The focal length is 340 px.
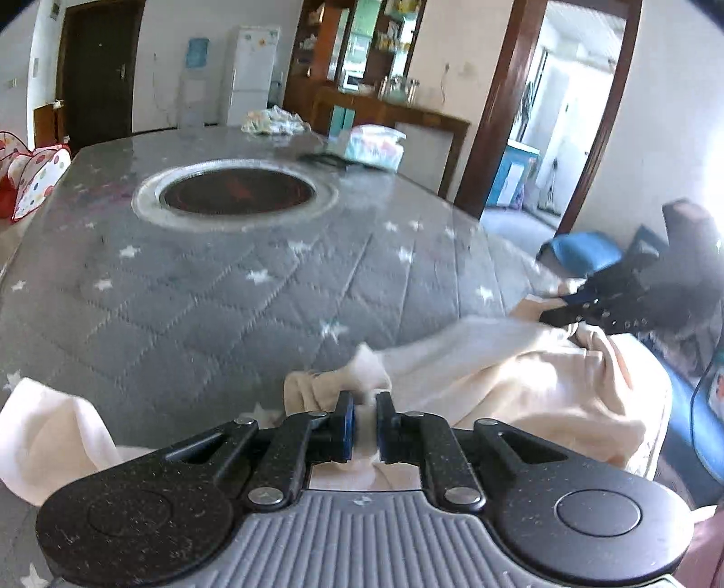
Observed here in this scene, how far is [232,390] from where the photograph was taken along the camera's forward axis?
19.4cm

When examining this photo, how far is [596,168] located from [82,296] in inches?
81.15

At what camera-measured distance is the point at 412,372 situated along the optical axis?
0.212 m

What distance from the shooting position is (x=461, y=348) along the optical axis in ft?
0.753

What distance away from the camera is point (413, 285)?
0.328 metres

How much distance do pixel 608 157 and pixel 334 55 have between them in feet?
11.186

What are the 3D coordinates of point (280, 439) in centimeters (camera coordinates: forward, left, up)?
(8.3, 2.2, -3.2)

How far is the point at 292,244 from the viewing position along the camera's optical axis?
1.135 ft

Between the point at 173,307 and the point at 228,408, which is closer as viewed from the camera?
the point at 228,408

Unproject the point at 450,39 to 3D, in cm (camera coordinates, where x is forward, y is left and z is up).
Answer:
(176.7, -62.4, 203.6)

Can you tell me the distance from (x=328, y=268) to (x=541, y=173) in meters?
4.038

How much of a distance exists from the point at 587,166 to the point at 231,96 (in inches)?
141.40

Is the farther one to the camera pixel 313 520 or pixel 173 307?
pixel 173 307

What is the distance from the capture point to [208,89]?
303.0cm

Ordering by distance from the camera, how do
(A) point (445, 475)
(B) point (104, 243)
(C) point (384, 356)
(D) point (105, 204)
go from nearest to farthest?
1. (A) point (445, 475)
2. (C) point (384, 356)
3. (B) point (104, 243)
4. (D) point (105, 204)

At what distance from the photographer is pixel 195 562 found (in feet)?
0.125

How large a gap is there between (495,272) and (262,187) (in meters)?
0.360

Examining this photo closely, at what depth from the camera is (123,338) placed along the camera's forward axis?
0.201m

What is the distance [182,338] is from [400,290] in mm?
198

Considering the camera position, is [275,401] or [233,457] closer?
[233,457]

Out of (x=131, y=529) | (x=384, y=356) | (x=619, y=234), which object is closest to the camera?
(x=131, y=529)

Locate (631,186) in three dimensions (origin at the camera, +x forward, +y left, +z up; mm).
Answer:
(1230, -1379, 684)

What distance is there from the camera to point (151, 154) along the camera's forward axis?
0.548m
